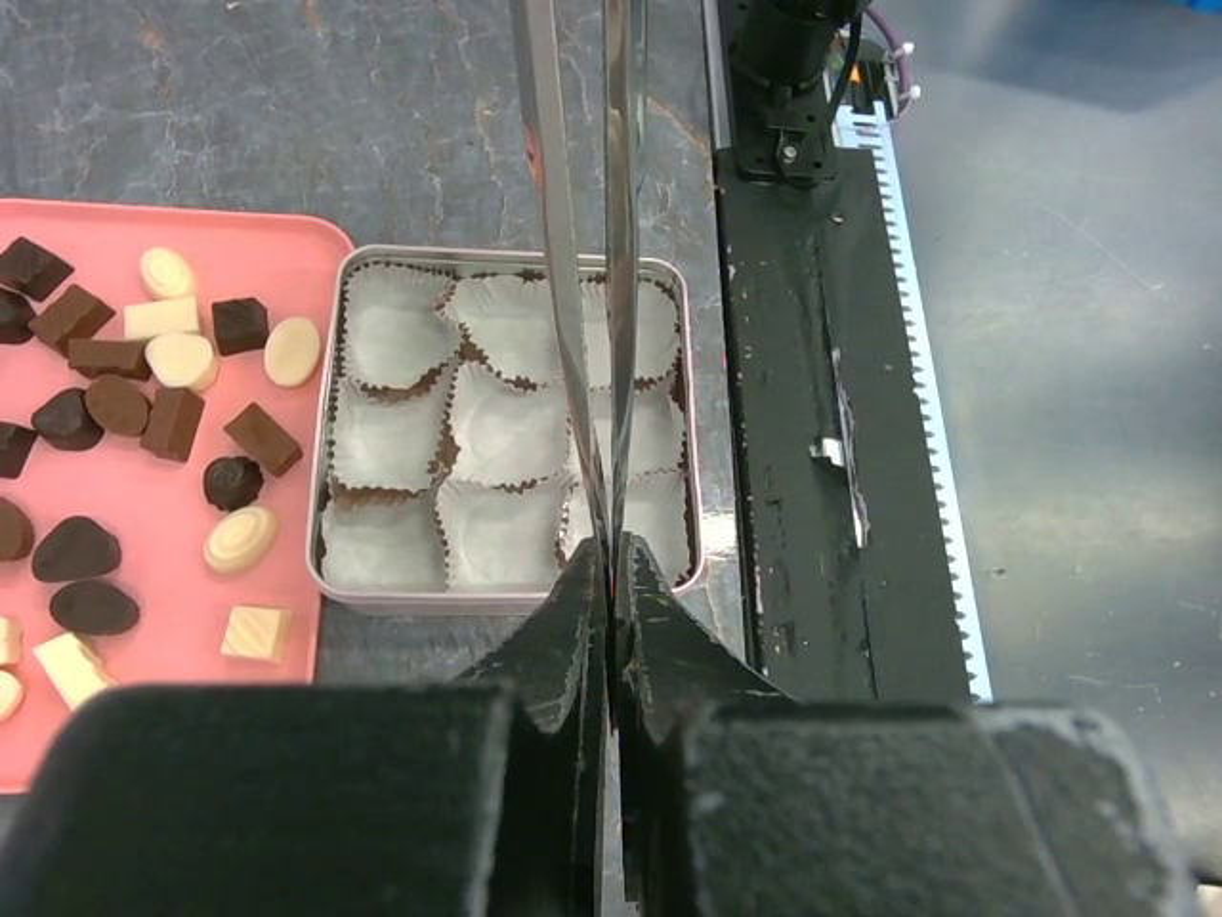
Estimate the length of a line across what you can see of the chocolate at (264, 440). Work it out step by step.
Real size ≈ 3.9 cm
Edges: (238, 414), (291, 467)
Apparent size = √((291 − 238)² + (467 − 414)²) = 75 px
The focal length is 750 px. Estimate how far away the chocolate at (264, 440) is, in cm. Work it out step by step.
Distance from the camera = focal length × real size ÷ apparent size = 750 × 3.9 ÷ 75 = 39.0 cm
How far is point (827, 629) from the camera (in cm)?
40.5
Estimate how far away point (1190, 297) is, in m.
0.516
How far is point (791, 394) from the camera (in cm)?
45.0
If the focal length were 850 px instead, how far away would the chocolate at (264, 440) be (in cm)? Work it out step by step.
Distance from the camera = focal length × real size ÷ apparent size = 850 × 3.9 ÷ 75 = 44.2 cm
